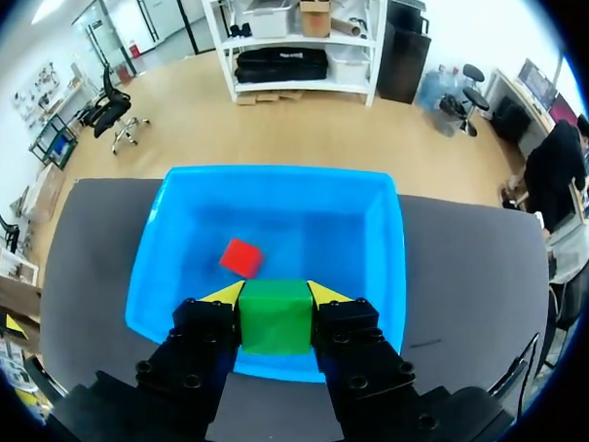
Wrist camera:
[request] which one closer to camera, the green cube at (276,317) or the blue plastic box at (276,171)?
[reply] green cube
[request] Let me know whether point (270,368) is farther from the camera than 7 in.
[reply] no
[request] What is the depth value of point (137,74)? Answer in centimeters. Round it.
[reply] 214
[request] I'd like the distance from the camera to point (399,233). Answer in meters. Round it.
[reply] 0.15
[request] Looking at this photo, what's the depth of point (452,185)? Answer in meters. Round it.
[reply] 1.07
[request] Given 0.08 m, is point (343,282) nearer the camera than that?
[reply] no
